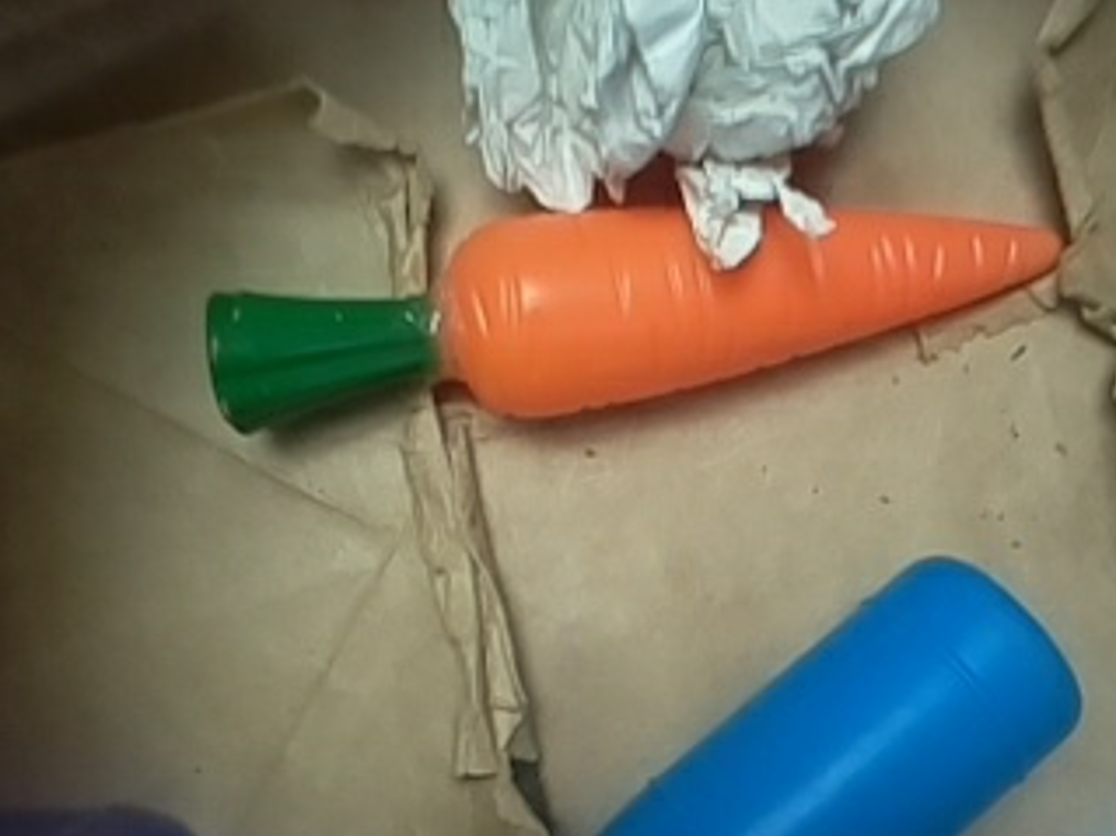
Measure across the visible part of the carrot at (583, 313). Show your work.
Actual size ≈ 12.3 cm
Edges: (209, 346), (1039, 274)
Size in the image = √((1039 - 209)² + (346 - 274)²) = 833 px
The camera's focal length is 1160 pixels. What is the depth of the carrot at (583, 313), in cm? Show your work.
Distance from the camera = focal length × actual size / size in the image = 1160 × 12.3 / 833 = 17.1 cm
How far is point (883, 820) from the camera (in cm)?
15.3
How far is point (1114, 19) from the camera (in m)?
0.17
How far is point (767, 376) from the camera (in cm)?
18.3
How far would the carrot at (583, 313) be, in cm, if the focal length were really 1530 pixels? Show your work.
Distance from the camera = focal length × actual size / size in the image = 1530 × 12.3 / 833 = 22.6 cm
